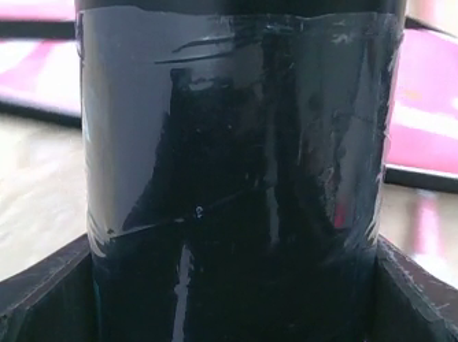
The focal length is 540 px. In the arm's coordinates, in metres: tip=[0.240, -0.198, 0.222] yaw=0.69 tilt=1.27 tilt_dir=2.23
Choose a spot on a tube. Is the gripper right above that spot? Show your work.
Tube: pixel (244, 137)
Going straight down, the gripper lands at: (237, 243)
Offset right in the picture: about -0.004 m
Offset up in the picture: about 0.000 m
Picture right, in the arm's axes = (cos(yaw), sin(yaw)) = (cos(0.69), sin(0.69)) = (0.771, 0.637)
Picture up, in the arm's axes = (-sin(yaw), cos(yaw)) = (-0.637, 0.771)
Move = offset right * picture right + offset up * picture up = -0.004 * (0.771, 0.637) + 0.000 * (-0.637, 0.771) = (-0.003, -0.003) m
Goal = tip + move = (0.240, -0.198) + (-0.003, -0.003) = (0.237, -0.201) m
Distance to move = sqrt((-0.003)^2 + (-0.003)^2) = 0.004 m
Lined up (within 0.02 m)? 0.004 < 0.02, so yes
